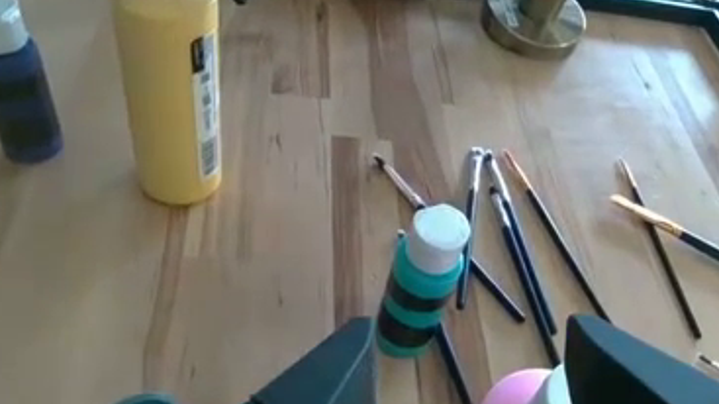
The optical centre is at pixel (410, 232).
**What is the 3D position of the teal-banded jar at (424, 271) relative to the camera, given as x, y, z in inches with axes x right, y down, z forward?**
(0.0, 0.8, 11.7)

